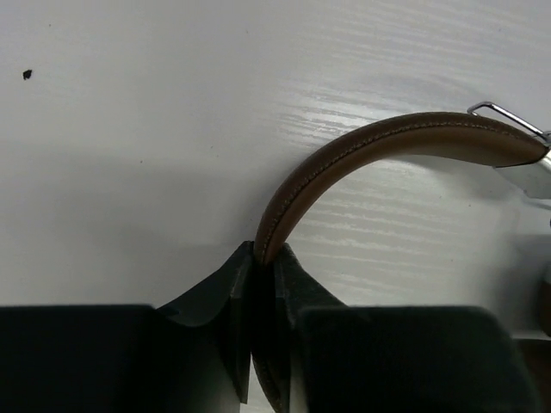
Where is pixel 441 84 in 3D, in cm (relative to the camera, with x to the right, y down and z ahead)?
(7.1, -5.5, 14.5)

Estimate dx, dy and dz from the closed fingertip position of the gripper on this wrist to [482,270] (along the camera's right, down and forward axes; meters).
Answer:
(0.102, 0.012, 0.007)

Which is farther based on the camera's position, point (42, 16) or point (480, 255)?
point (480, 255)

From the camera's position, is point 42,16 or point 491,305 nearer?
point 42,16

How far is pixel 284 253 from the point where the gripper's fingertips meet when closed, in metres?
0.027

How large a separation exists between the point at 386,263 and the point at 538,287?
7.6 centimetres

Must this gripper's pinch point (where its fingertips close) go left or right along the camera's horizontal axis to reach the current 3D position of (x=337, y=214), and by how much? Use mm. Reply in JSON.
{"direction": "right", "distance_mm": 32}

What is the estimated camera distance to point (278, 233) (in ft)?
0.386

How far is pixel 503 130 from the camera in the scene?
4.81 inches

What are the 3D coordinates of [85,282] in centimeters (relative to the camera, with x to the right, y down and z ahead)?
(-8.5, 3.1, 14.7)

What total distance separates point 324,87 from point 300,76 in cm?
1.1

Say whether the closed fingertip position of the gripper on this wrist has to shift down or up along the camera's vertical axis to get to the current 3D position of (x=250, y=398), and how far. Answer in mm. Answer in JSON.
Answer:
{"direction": "down", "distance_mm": 72}

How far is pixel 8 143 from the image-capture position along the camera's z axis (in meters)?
0.139

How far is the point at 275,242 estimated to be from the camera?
0.119 metres

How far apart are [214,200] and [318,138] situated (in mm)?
52

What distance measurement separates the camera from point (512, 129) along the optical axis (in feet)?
0.404

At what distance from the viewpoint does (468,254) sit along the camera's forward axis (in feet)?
0.508

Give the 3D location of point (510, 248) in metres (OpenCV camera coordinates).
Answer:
(0.108, 0.017, 0.156)

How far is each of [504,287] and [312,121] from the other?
4.71 inches

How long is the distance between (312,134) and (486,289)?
4.31 inches

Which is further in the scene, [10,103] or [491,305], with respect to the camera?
[491,305]

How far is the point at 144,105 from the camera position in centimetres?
14.0

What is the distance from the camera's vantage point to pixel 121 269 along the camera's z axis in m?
0.147

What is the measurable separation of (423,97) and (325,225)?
0.230 ft

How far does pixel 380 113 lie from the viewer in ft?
0.477
